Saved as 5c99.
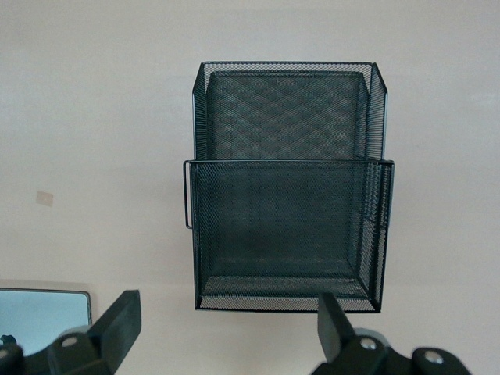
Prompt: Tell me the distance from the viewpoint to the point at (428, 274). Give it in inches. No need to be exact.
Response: 21

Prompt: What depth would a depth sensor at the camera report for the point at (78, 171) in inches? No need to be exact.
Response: 21

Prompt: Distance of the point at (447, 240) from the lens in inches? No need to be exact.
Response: 21

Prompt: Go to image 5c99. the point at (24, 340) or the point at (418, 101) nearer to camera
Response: point at (418, 101)

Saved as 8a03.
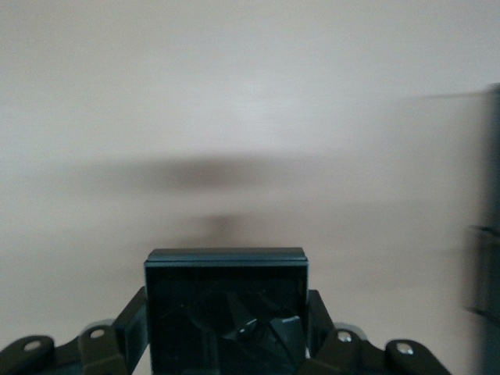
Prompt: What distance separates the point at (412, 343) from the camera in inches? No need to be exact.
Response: 4

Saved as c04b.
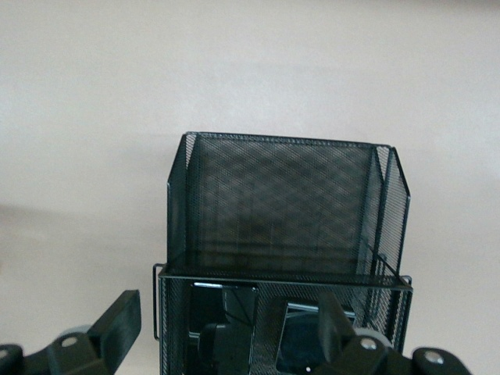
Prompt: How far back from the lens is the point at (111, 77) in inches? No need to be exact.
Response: 16

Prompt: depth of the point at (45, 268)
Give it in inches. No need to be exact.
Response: 18

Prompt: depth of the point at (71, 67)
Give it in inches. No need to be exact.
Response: 16

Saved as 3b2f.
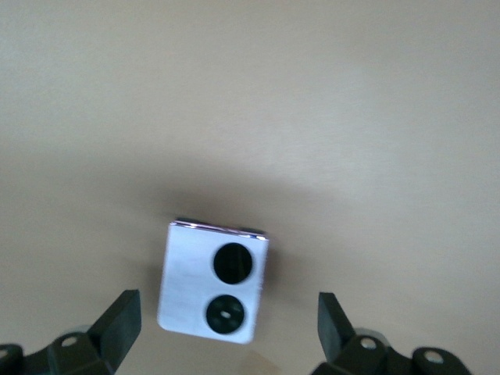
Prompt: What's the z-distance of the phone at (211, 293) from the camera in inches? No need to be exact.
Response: 9

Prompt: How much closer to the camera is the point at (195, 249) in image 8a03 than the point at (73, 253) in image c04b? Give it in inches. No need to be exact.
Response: 12

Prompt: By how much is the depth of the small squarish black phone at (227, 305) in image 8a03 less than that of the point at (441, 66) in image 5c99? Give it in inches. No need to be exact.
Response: 14

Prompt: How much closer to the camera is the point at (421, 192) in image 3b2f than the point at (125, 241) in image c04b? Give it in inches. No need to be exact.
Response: 8

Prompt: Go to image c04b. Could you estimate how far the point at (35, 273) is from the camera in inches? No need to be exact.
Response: 18

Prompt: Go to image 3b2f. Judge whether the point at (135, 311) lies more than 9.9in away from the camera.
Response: no

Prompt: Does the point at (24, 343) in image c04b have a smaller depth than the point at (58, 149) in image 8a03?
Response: no

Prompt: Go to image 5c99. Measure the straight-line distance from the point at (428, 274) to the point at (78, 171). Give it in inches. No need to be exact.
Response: 26

